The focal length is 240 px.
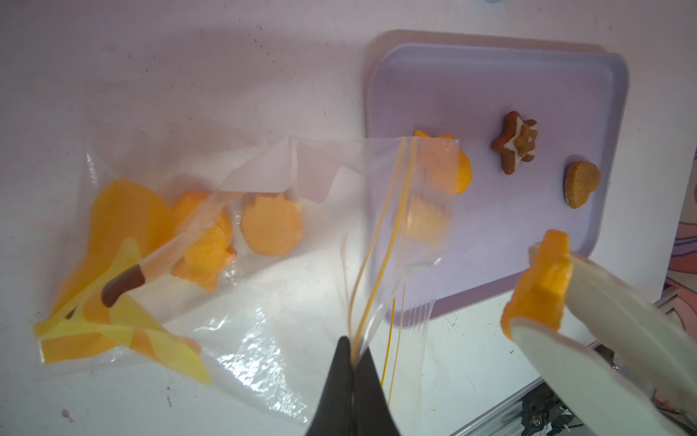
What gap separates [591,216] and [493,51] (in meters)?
0.26

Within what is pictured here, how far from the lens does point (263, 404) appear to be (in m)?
0.21

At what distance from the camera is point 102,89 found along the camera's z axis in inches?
5.16

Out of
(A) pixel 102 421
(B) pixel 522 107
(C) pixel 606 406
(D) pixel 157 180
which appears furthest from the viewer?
(B) pixel 522 107

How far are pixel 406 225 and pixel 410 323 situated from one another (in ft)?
0.33

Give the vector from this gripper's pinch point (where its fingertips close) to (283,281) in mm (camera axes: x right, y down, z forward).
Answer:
(-51, -2, 94)

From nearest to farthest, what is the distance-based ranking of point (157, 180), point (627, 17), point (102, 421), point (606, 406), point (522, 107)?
point (606, 406), point (157, 180), point (102, 421), point (522, 107), point (627, 17)

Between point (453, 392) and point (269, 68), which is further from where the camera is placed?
point (453, 392)

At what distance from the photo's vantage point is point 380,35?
0.17m

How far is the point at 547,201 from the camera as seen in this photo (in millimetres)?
280

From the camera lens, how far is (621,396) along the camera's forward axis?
0.08 meters

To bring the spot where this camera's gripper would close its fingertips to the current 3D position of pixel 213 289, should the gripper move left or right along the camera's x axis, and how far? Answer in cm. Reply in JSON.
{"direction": "left", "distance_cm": 9.6}

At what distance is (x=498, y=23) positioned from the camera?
20.8 centimetres

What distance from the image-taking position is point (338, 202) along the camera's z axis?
7.43 inches

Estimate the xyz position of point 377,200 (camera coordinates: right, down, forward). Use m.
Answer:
(0.023, -0.011, 0.199)

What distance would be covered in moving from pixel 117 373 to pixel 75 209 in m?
0.11

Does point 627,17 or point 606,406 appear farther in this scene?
point 627,17

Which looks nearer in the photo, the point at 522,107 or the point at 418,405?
the point at 522,107

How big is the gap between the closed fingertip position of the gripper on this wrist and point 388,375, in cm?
19.7

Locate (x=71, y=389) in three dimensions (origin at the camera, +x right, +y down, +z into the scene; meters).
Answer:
(-0.180, 0.106, 0.158)

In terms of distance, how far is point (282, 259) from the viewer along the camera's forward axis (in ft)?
0.60

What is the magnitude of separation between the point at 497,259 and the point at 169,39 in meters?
0.33

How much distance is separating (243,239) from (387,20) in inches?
7.02

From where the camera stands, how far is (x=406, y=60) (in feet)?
0.61

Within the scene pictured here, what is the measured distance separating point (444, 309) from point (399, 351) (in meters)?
0.06

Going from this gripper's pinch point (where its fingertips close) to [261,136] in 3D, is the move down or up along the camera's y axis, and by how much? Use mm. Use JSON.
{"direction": "up", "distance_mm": 99}

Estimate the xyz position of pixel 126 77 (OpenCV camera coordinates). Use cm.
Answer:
(-12.2, -7.0, 13.4)
